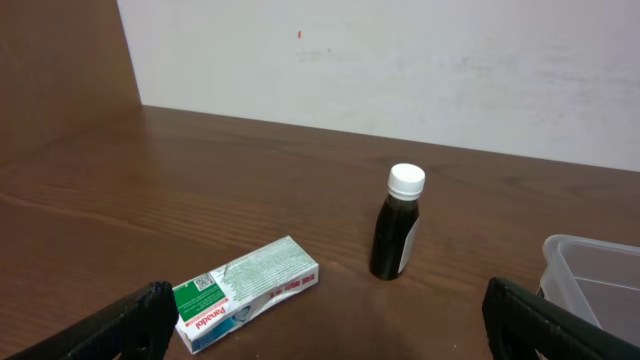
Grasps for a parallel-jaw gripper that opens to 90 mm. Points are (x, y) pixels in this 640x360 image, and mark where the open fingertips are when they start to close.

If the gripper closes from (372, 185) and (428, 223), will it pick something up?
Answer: Yes

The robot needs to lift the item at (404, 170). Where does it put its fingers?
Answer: [[373, 196], [431, 208]]

